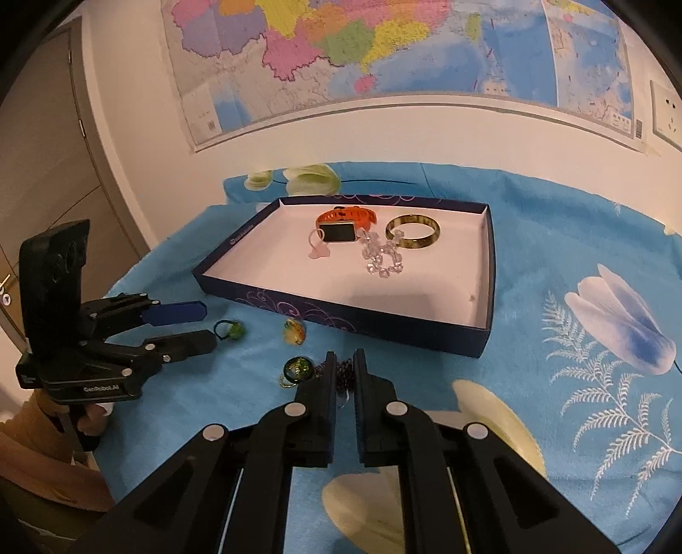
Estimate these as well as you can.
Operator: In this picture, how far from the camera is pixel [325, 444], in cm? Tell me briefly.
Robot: 6.8 cm or so.
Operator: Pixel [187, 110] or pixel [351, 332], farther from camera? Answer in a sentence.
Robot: Pixel [187, 110], it's more distant.
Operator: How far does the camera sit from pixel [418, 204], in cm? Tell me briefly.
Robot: 29.3 cm, roughly.
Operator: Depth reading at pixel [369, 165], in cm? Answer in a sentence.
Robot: It's 38.2 cm away.
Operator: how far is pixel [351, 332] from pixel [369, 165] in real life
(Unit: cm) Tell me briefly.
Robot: Somewhere around 29.9 cm.
